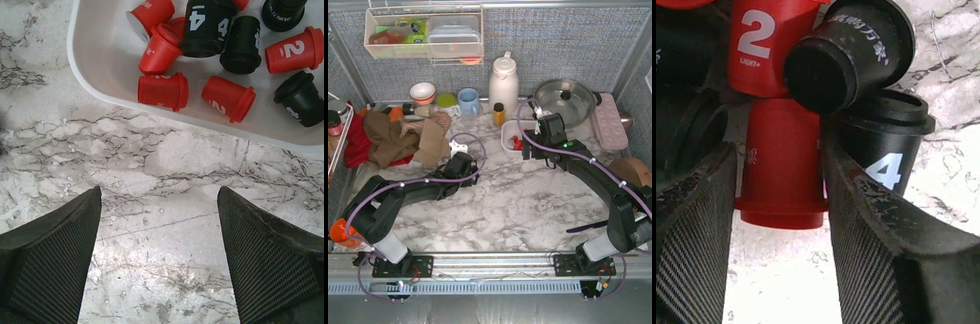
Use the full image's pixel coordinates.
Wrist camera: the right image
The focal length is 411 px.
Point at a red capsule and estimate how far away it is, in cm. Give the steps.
Position in the image: (784, 174)
Edge pixels: (746, 158), (821, 169)
Span in pixels = sqrt((821 - 746)^2 + (169 - 158)^2) = 76 px
True span ≈ 2.6 cm
Depth = focal length * true span / span in pixels = 411 * 2.6 / 76 = 14.1 cm
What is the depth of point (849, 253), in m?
0.089
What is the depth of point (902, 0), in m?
0.165
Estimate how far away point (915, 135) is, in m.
0.134
